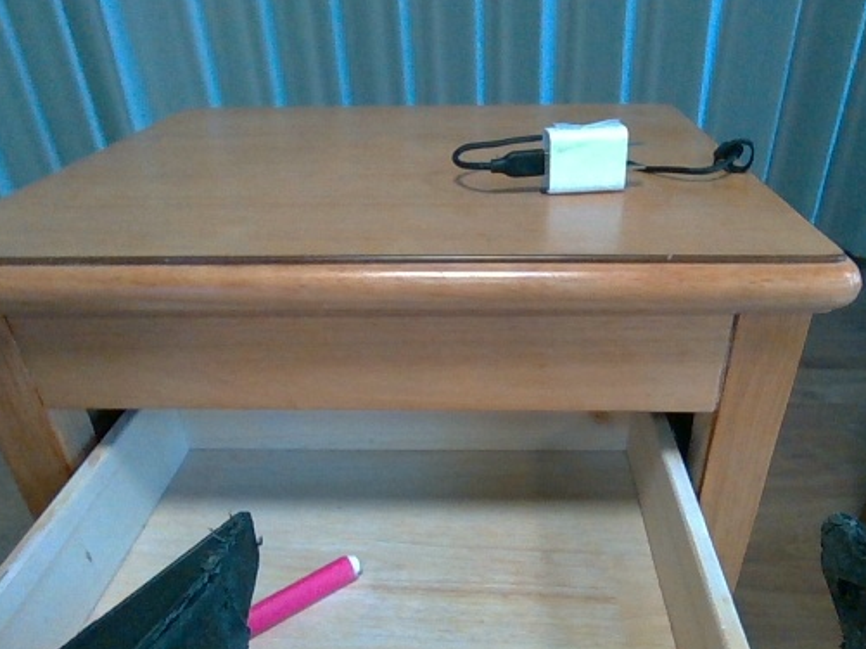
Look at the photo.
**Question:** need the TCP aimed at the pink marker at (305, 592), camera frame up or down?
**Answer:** down

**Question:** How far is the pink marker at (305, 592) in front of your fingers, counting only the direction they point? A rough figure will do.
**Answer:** 21 cm

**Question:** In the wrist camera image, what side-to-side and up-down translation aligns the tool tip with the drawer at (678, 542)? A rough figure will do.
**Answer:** right by 10 cm / down by 19 cm

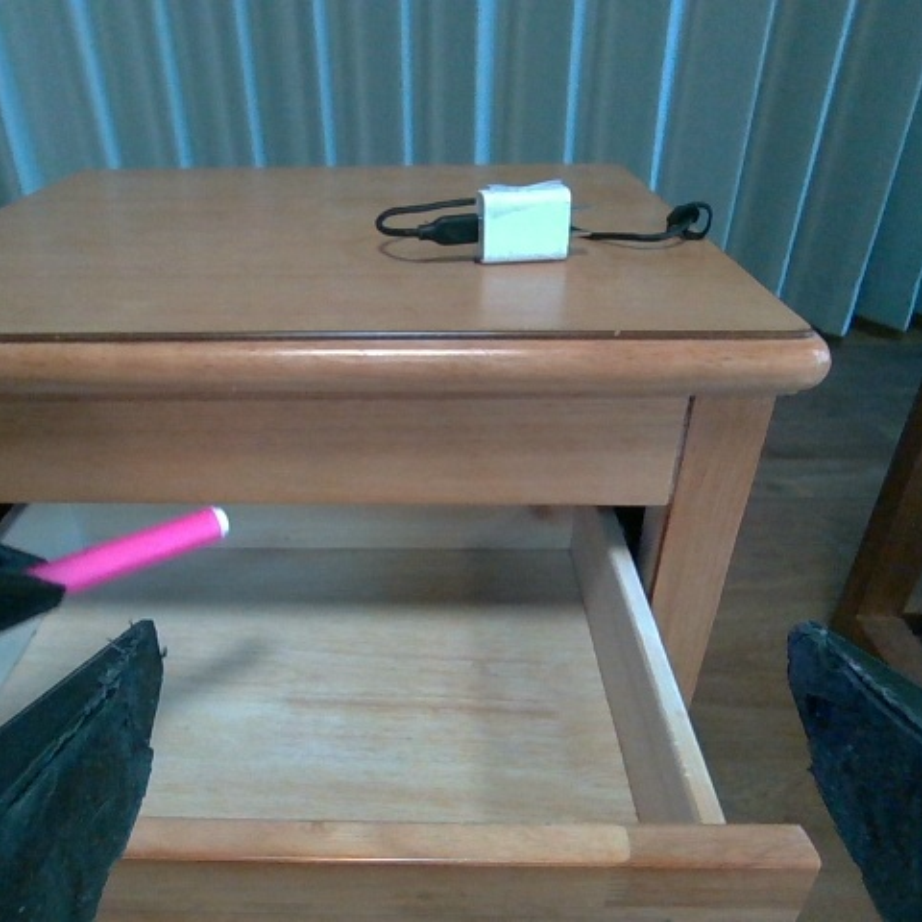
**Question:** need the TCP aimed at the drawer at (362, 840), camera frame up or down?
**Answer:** down

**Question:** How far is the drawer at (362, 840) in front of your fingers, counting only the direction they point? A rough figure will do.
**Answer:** 7 cm

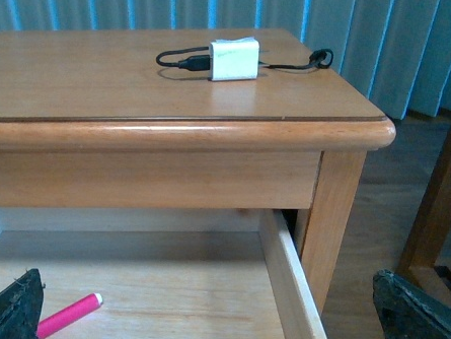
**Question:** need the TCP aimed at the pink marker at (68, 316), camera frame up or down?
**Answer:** down

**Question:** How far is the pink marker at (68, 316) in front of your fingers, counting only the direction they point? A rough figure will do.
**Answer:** 21 cm

